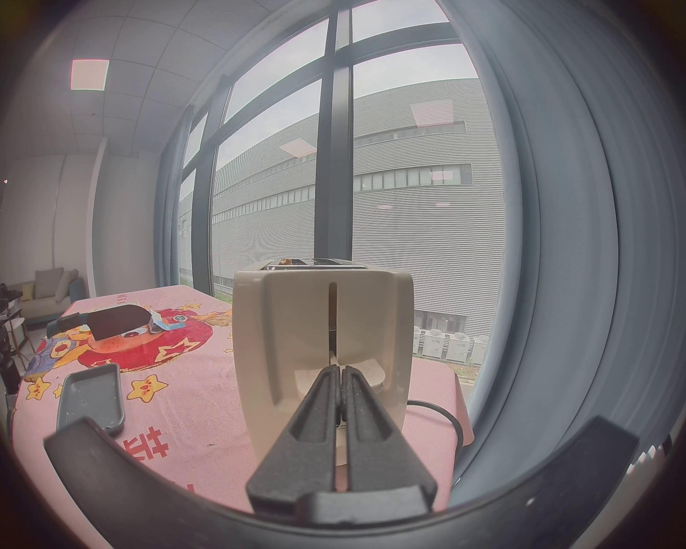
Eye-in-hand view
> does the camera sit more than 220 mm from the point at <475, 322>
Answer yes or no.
Yes.
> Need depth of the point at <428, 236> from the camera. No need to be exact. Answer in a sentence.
I'd say 553 mm.
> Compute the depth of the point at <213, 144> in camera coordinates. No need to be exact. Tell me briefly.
Maybe 1327 mm.
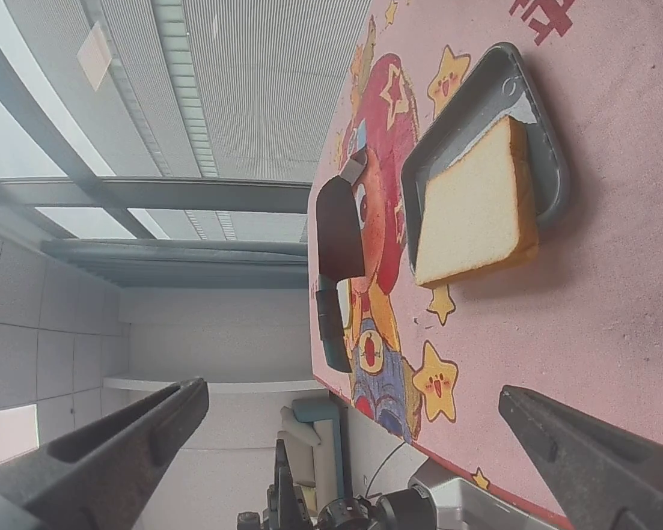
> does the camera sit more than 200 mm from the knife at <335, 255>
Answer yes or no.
Yes.
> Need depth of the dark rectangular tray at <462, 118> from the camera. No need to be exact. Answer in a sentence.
I'd say 180 mm.
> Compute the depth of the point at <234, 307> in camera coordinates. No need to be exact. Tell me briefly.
Maybe 3911 mm.
